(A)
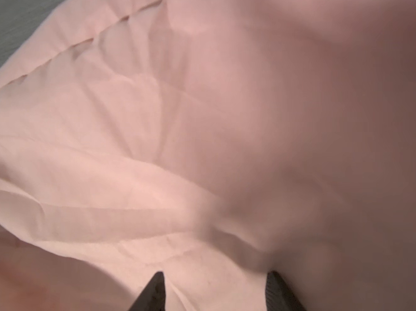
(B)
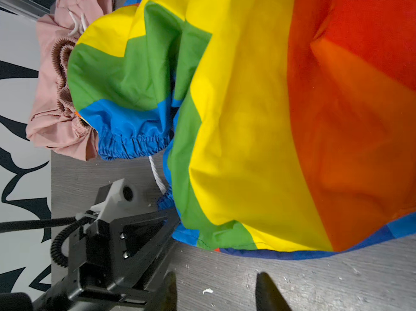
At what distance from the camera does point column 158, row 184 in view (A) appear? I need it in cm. I'd estimate 10.9 cm.
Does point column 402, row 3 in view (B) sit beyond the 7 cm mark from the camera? yes
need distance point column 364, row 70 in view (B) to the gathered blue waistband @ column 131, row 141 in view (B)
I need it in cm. Approximately 21.3 cm.
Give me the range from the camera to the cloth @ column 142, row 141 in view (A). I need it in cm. Depth: 10.3 cm.
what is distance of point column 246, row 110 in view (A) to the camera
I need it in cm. I'd estimate 8.3 cm.
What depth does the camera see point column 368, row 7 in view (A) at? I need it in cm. 6.4 cm or so.
